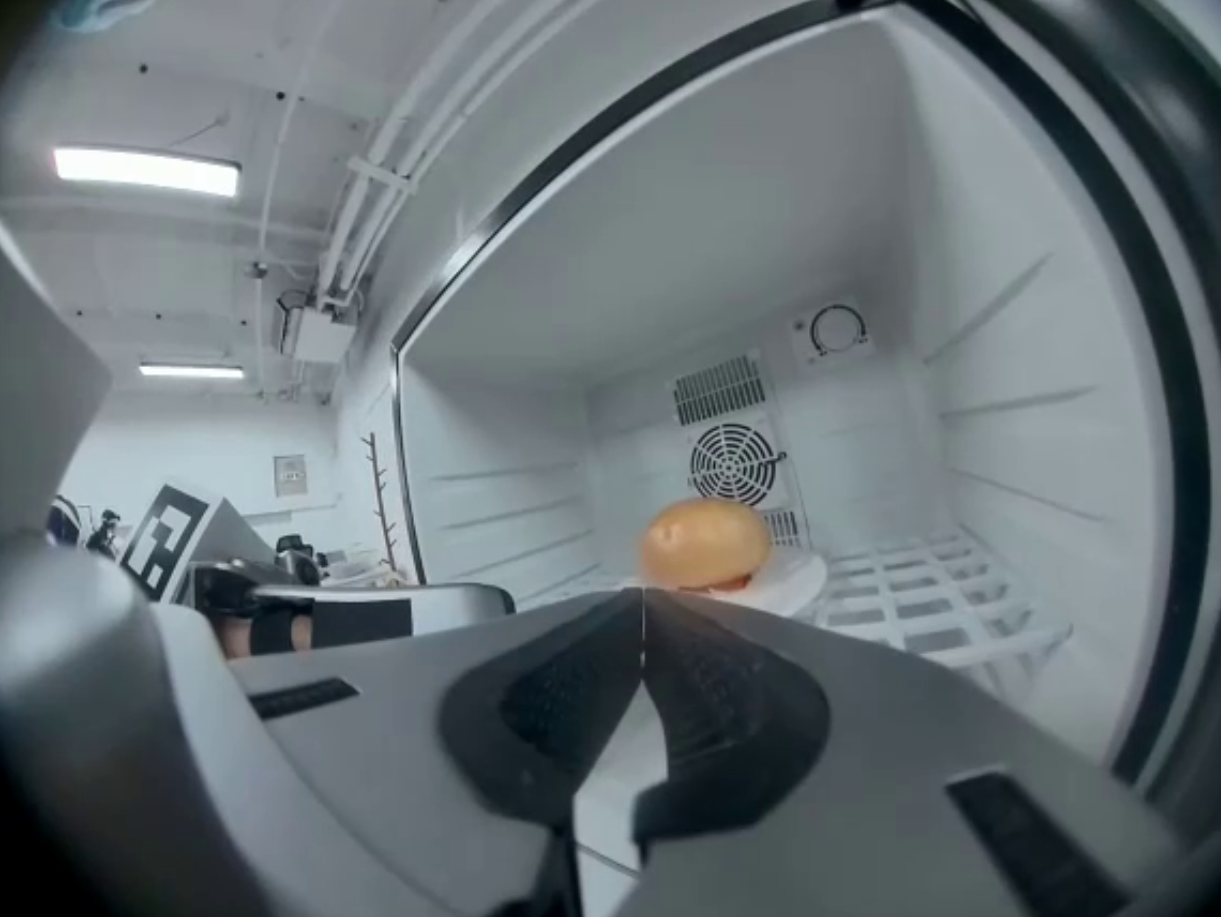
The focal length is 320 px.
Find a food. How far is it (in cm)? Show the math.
Pixel: (701, 543)
Opposite edges: (641, 544), (770, 544)
Span in the image = 770 − 641 = 129 px
Real span ≈ 8.5 cm
Distance = focal length × real span ÷ span in the image = 320 × 8.5 ÷ 129 = 21.1 cm
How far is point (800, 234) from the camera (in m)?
0.18
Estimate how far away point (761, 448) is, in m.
0.28
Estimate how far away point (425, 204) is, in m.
1.65
